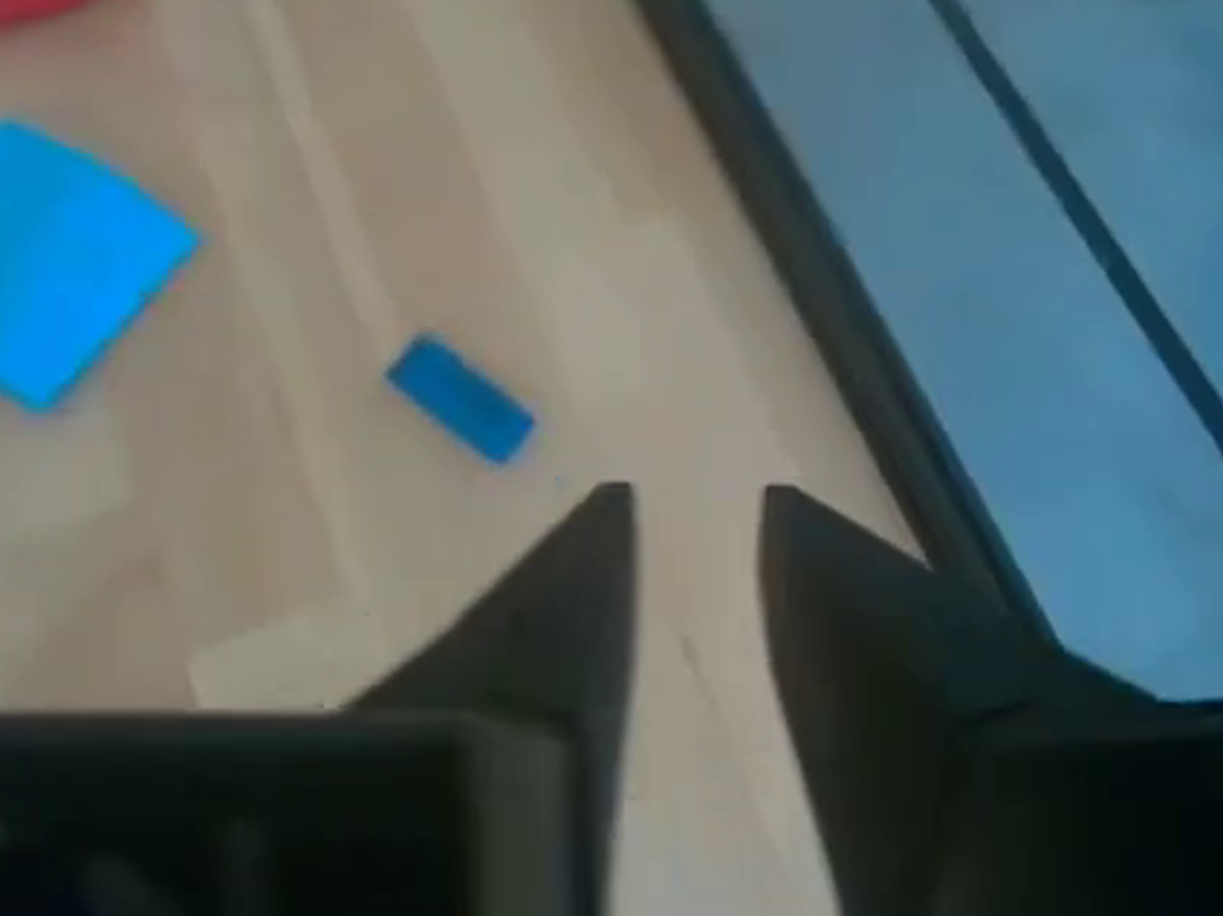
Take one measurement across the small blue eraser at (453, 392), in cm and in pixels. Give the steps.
True span: about 5.0 cm
Opposite edges: (406, 353), (520, 446)
Span in pixels = sqrt((520 - 406)^2 + (446 - 353)^2) = 147 px
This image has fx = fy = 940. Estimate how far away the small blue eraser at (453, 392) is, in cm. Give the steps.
Distance = focal length * true span / span in pixels = 940 * 5.0 / 147 = 32.0 cm
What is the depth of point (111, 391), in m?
0.290
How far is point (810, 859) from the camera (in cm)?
29.4
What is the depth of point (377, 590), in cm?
29.0
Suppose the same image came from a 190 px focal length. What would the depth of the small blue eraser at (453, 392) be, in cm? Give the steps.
Distance = focal length * true span / span in pixels = 190 * 5.0 / 147 = 6.5 cm
